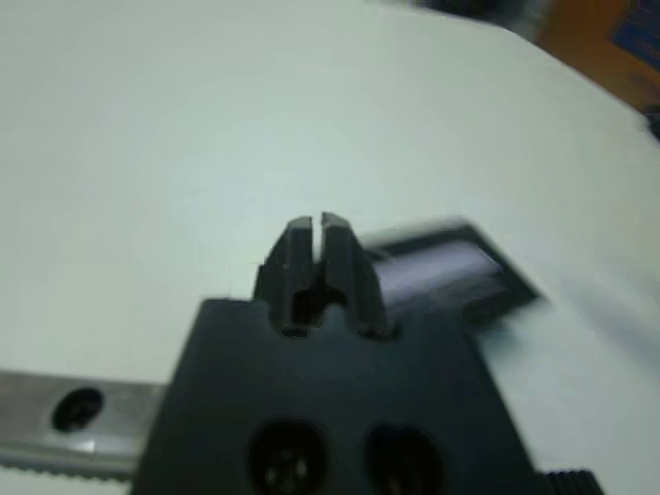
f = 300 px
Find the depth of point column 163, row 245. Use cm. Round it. Depth: 14 cm.
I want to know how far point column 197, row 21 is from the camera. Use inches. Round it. It's 13 in away.
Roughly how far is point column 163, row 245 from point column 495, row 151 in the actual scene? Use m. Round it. About 0.30 m.
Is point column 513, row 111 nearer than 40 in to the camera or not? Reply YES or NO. YES
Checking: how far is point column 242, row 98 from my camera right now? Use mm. It's 240 mm away.
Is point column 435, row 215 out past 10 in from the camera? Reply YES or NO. NO
